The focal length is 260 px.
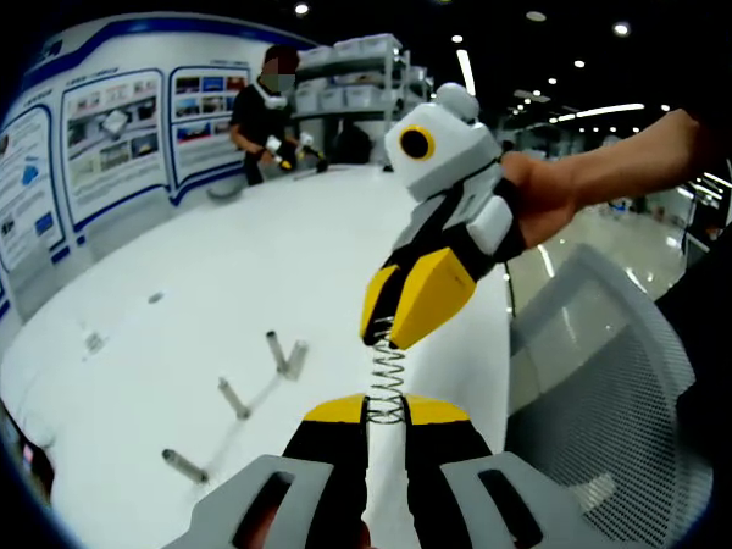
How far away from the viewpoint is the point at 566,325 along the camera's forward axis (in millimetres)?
241

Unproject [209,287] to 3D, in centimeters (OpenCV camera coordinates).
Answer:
(-29.4, 2.4, 42.2)

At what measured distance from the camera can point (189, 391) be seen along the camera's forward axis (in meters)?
0.233

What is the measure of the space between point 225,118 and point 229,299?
95.59 inches

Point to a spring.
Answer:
(386,372)

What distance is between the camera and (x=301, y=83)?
7.900 ft

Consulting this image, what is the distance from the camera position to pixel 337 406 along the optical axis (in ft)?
0.295

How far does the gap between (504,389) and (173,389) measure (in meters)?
0.391

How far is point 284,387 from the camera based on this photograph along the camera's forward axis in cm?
25.5

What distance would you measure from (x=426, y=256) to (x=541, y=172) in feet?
0.451

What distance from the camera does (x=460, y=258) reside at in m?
0.123

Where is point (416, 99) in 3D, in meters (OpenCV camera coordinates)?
(0.644, -2.332, 2.829)

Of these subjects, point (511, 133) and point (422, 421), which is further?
point (511, 133)

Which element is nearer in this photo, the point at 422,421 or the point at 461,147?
the point at 422,421

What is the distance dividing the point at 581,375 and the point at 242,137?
1.581 meters

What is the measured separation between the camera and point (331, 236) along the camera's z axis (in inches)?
23.76

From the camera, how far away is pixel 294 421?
0.219 m

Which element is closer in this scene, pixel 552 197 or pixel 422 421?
pixel 422 421
